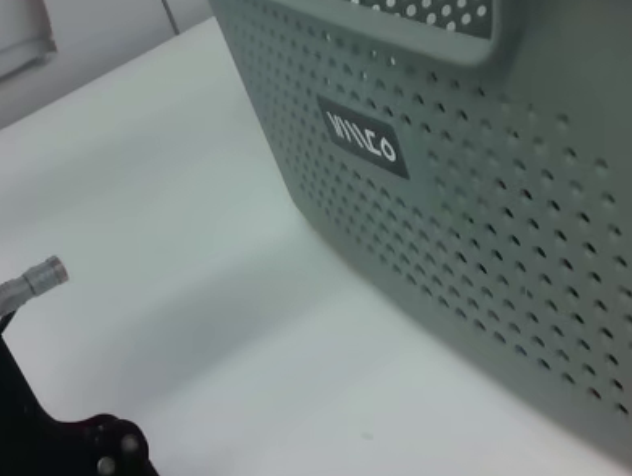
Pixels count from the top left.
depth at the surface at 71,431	11.2 in
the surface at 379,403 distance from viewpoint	15.2 in
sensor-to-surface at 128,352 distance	18.3 in
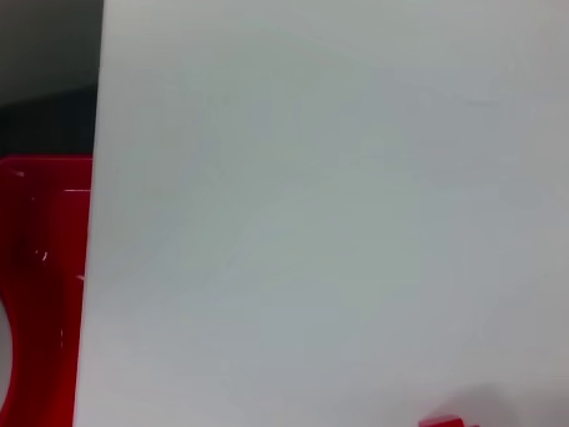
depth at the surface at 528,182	7.8 in
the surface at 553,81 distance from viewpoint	8.0 in
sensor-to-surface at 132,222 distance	8.2 in
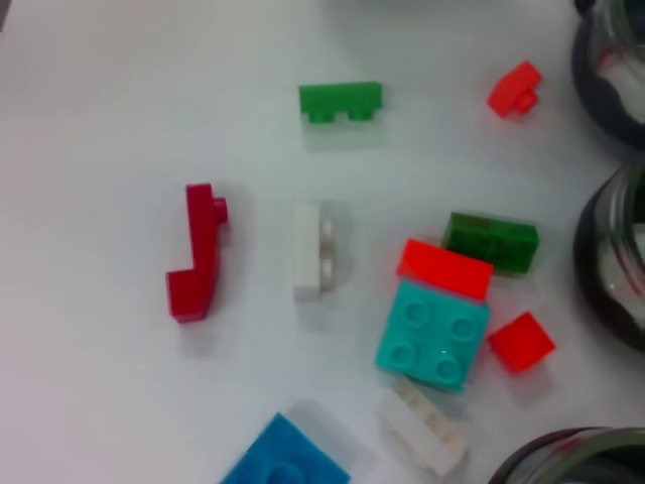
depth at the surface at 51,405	8.3 in
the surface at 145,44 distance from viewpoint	10.1 in
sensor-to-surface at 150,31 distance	10.2 in
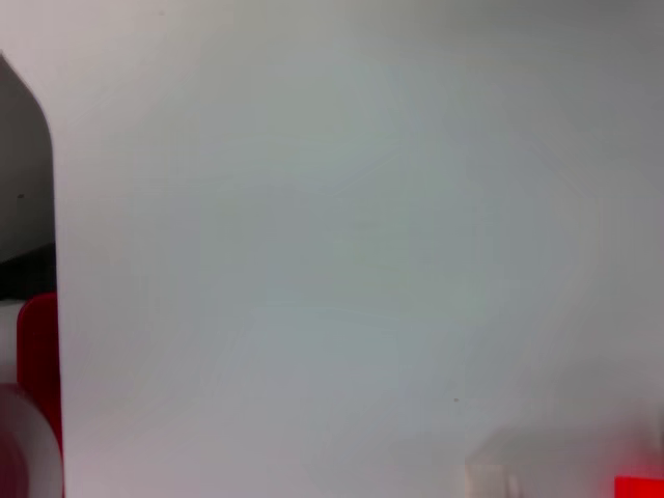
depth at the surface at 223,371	8.1 in
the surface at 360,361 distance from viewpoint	8.0 in
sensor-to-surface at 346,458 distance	7.7 in
